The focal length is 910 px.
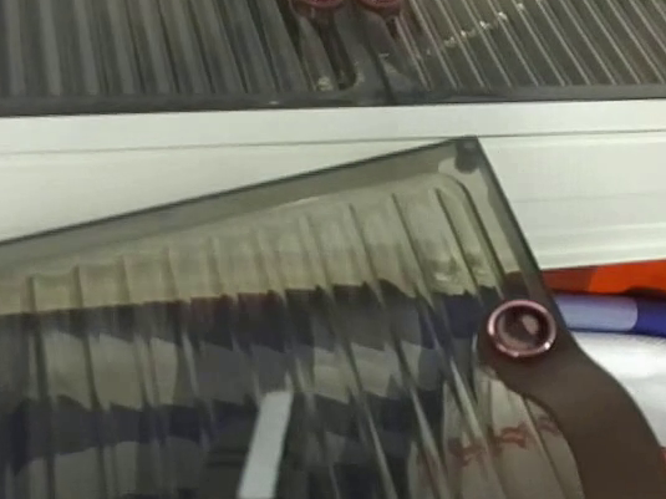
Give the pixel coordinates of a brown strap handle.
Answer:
(634, 472)

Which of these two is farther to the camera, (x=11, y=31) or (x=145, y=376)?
(x=11, y=31)

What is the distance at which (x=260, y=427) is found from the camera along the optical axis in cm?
13.8

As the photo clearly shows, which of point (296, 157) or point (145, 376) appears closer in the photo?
point (145, 376)

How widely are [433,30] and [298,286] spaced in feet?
0.449

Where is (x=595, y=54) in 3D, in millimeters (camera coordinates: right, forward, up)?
(104, 365, 77)

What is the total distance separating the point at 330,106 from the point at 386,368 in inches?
4.09

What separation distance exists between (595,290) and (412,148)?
4.04 inches

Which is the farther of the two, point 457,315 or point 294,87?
point 294,87

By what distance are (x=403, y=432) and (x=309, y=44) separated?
15.7cm

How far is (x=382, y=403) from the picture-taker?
9.72 inches

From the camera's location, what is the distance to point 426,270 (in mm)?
276

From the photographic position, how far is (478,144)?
0.313 metres

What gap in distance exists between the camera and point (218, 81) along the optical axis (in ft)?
1.028

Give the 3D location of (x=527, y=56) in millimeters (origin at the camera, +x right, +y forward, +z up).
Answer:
(75, 355, 74)

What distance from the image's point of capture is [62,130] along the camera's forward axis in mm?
286

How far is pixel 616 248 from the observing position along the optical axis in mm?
312

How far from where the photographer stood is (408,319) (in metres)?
0.265
